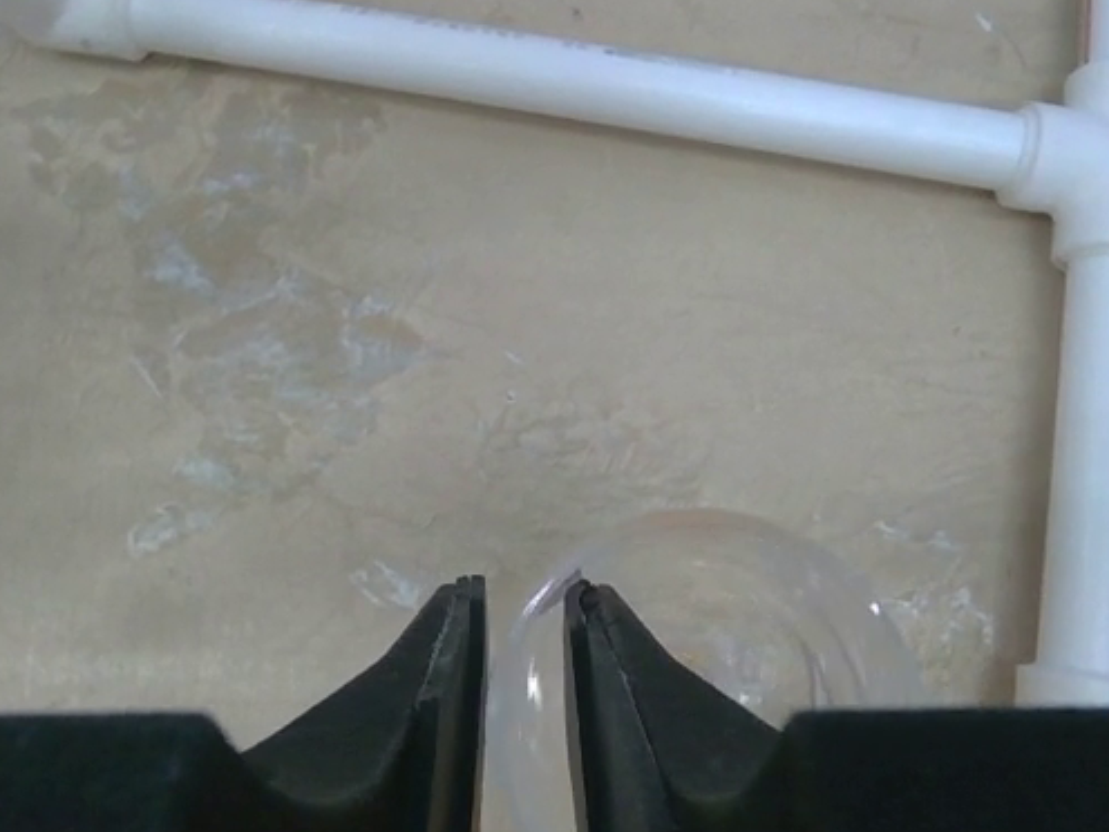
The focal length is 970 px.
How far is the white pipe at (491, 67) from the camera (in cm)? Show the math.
Actual size ~ 29.6 cm
Edge pixels: (131, 9), (1020, 154)
Size in the image = sqrt((1020 - 131)**2 + (154 - 9)**2) = 901 px
Depth = focal length * actual size / size in the image = 970 * 29.6 / 901 = 31.9 cm
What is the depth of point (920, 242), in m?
0.33
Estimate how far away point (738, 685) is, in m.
0.30
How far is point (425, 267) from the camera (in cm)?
33.1
